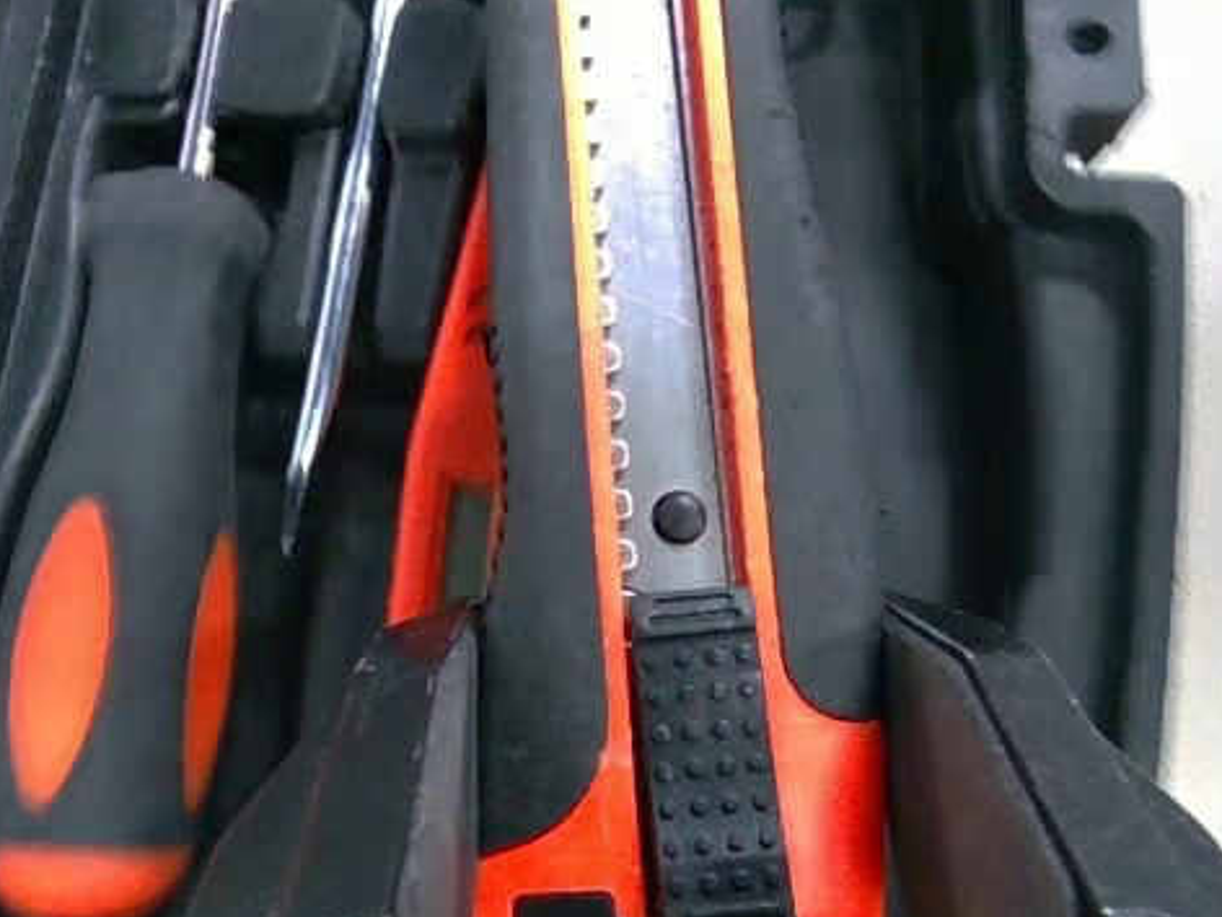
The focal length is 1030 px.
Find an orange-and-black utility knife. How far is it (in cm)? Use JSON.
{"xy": [645, 472], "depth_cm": 10.0}
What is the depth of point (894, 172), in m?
0.14
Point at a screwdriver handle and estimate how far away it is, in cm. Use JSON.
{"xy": [112, 703], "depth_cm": 10.6}
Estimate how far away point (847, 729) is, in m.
0.09
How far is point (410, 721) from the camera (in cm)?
7.8
